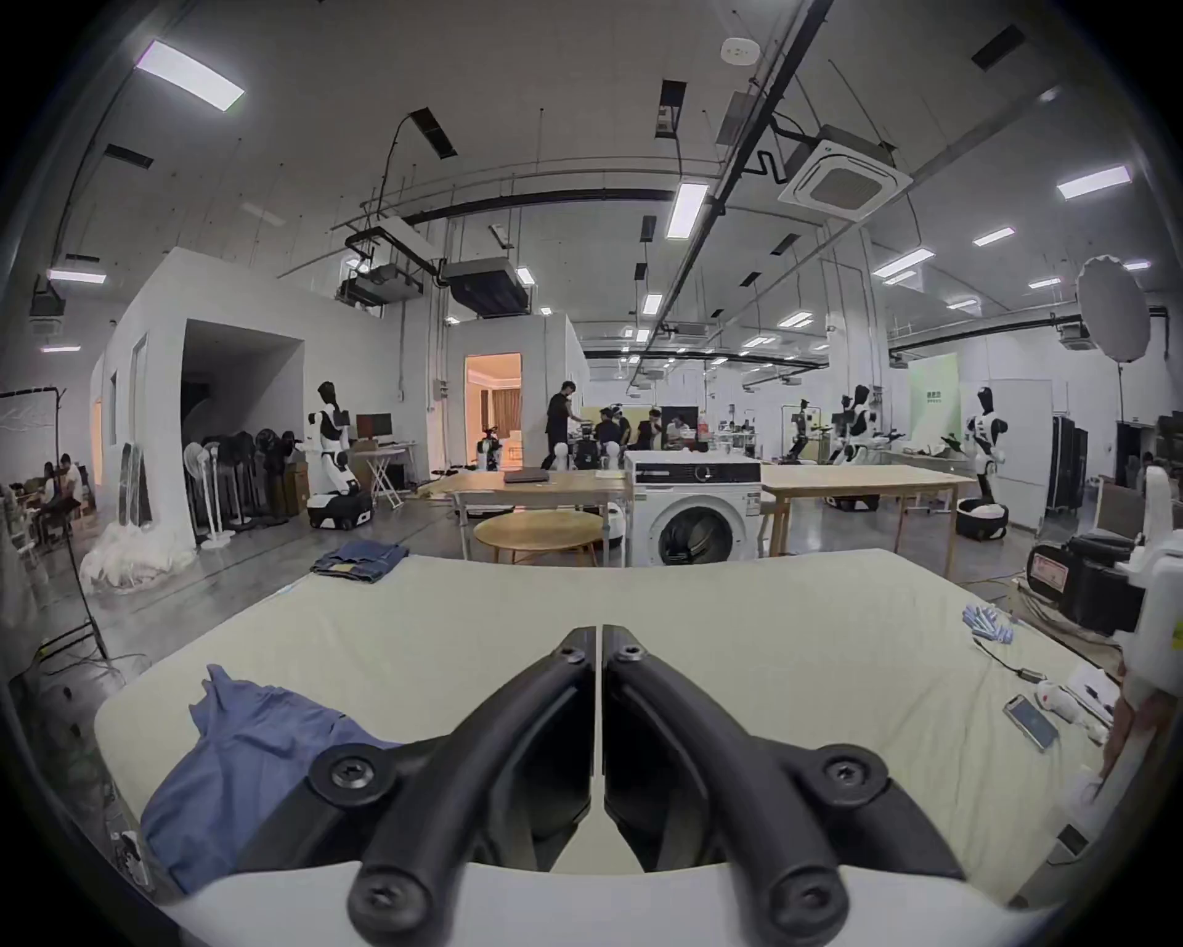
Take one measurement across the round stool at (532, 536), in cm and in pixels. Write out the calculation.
Actual size: about 67.7 cm
Edge pixels: (474, 536), (601, 537)
Apparent size = sqrt((601 - 474)^2 + (537 - 536)^2) = 127 px
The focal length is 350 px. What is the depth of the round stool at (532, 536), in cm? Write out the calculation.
Distance from the camera = focal length * actual size / apparent size = 350 * 67.7 / 127 = 186.6 cm
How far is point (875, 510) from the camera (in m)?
3.433
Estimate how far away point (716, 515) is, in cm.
148.2
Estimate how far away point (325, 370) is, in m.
3.929
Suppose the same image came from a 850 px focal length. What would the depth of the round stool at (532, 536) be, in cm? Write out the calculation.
Distance from the camera = focal length * actual size / apparent size = 850 * 67.7 / 127 = 453.1 cm
